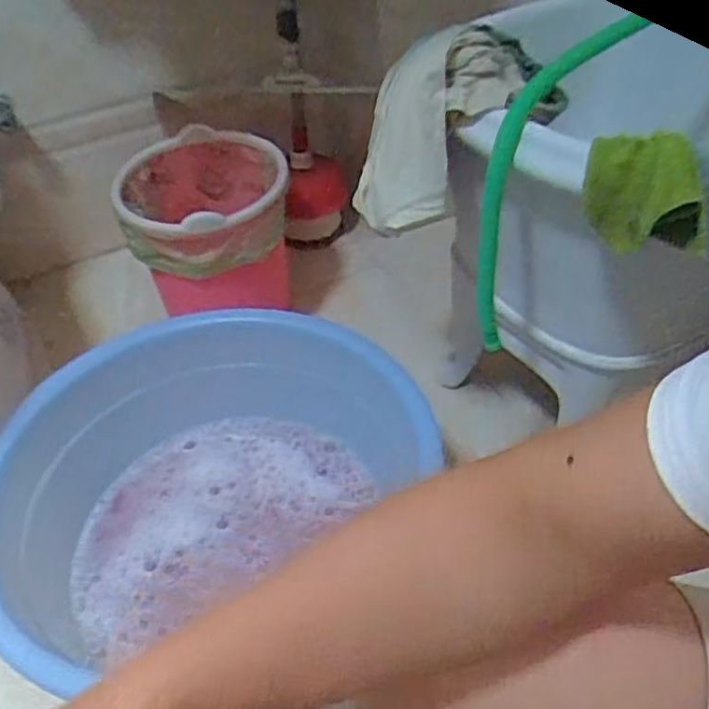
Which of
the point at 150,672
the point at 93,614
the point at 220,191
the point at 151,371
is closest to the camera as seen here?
the point at 150,672

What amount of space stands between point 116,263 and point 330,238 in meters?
0.41

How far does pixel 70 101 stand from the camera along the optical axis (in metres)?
1.19

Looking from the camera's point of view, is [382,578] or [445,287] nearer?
[382,578]

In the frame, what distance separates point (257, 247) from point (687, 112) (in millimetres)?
584

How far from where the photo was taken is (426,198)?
2.325 ft

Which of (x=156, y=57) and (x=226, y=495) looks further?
(x=156, y=57)

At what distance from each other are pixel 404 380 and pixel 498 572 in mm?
608

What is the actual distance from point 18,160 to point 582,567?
46.80 inches

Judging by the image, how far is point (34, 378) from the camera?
1154 millimetres

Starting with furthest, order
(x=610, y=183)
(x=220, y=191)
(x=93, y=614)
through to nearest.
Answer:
(x=220, y=191) → (x=93, y=614) → (x=610, y=183)

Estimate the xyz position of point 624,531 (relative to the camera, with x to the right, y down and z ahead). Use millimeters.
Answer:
(121, 79, 316)

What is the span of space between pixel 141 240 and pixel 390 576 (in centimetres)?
81.8

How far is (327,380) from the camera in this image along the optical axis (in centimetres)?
95.3

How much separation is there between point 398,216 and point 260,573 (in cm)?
47.5

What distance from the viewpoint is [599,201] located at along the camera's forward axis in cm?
60.1

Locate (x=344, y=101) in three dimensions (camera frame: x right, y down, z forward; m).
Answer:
(-0.017, -0.442, 1.240)

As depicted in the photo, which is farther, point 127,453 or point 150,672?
point 127,453

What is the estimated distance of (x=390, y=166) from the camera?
0.69 m

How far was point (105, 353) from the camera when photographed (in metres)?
0.88

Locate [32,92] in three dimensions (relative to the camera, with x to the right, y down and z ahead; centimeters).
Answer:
(-52.1, -42.3, 114.4)

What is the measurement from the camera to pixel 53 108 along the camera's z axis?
3.891ft

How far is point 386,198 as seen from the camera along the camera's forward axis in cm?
70.6
